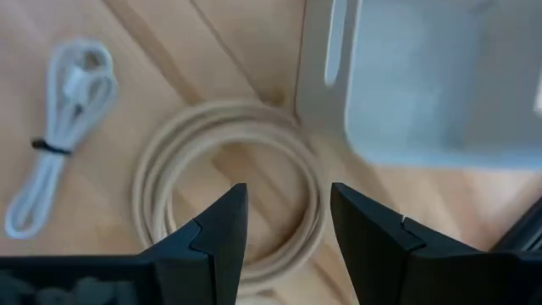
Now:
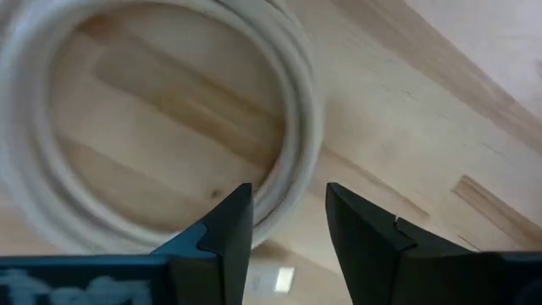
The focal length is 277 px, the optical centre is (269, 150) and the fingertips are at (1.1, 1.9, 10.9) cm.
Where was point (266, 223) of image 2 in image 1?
[274, 276]
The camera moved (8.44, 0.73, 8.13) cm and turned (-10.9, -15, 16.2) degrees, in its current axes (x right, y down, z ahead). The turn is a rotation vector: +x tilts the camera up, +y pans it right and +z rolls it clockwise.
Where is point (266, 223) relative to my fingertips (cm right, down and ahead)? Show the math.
Match in image 1: (274, 276)
Lens distortion: small
Without the rotation = (274, 276) rotated by (10.9, 15, -16.2) degrees = (373, 206)
Shift in x = 373 − 266 = 107 px
Pixels from centre = 373 − 269 = 104 px
Depth = (focal length × move right − pixels from centre × move ahead) / shift = (277 × 8.44 − 104 × 8.13) / 107 = (2337.88 − 845.52) / 107 = 1492.36 / 107 = 13.9 cm
Right of the camera = (x − centre x) × depth / focal length = (266 − 269) × 13.9 / 277 = -0.2 cm
Down from the camera = (y − centre y) × depth / focal length = (223 − 150) × 13.9 / 277 = 3.7 cm
Offset = (right, down, depth) − fingertips = (-0.2, 3.7, 13.9) − (1.1, 1.9, 10.9) = (-1.3, 1.8, 3.0) cm
Would closing now pinch that exact spot? no
